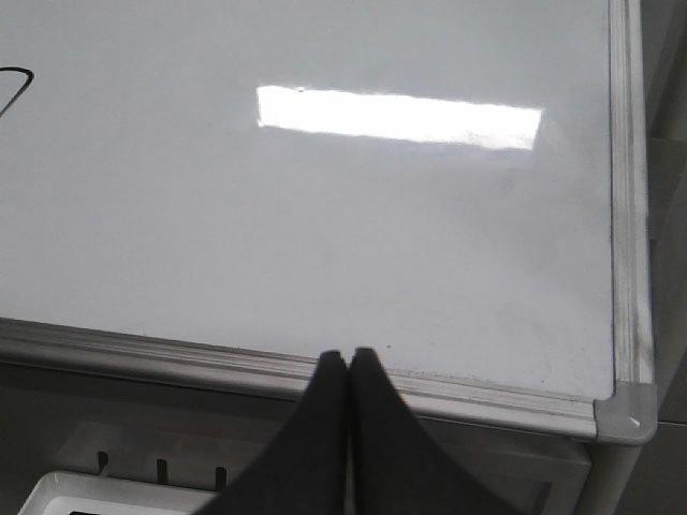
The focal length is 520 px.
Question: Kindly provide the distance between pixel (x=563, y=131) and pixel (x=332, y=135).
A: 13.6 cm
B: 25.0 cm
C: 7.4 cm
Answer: A

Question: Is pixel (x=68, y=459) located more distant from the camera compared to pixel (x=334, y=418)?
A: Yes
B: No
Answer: A

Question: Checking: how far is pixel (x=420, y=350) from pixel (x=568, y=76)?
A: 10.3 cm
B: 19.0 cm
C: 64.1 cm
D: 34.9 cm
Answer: B

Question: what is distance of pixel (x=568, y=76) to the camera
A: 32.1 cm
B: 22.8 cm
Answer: A

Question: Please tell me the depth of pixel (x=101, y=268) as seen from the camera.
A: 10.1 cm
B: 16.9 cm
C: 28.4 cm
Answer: C

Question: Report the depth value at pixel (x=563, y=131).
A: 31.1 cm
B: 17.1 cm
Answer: A

